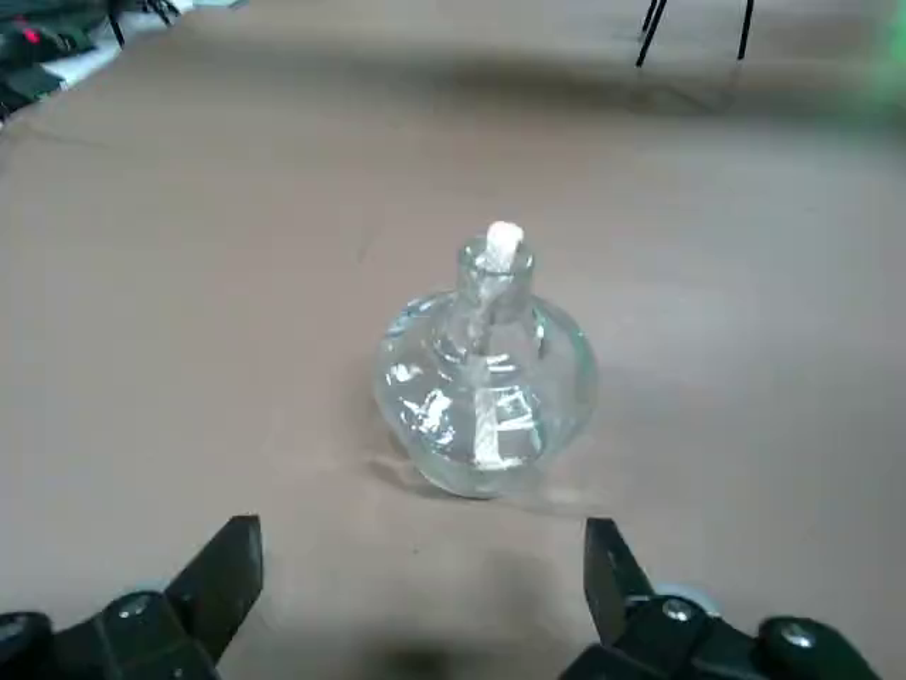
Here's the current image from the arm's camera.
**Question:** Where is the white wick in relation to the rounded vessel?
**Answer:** Inside it, poking out of the neck

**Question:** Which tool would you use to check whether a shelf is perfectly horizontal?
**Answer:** A spirit level

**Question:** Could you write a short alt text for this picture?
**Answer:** A robot gripper's two dark fingers face a small round vessel with a white wick on a plain tabletop.

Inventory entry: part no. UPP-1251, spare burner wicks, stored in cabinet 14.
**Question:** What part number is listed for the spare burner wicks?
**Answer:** UPP-1251

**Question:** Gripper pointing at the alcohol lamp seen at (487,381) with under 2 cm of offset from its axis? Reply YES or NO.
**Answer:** NO

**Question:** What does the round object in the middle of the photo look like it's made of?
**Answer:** It looks like it's made of clear glass.

